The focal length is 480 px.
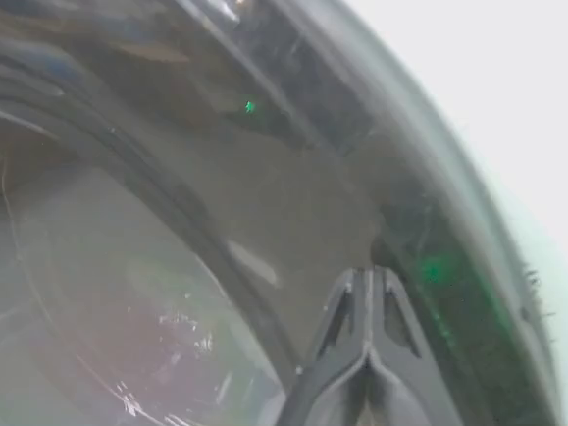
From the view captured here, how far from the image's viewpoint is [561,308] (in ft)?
0.43

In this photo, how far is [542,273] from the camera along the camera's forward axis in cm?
12.9

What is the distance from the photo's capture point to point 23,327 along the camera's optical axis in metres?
0.31

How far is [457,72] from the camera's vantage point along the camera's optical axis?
0.409 ft

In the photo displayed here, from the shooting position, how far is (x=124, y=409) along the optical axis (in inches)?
12.03

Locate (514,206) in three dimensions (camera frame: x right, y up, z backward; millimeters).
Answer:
(64, 2, -128)

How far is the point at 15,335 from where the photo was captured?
0.32m

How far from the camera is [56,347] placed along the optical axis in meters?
0.31

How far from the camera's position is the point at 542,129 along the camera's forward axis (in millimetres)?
119

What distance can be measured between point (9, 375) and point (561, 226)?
0.34 meters

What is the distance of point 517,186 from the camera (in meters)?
0.13

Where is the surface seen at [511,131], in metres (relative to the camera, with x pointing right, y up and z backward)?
(0.060, 0.022, -0.122)

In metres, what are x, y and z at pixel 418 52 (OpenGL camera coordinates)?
(0.036, 0.043, -0.128)
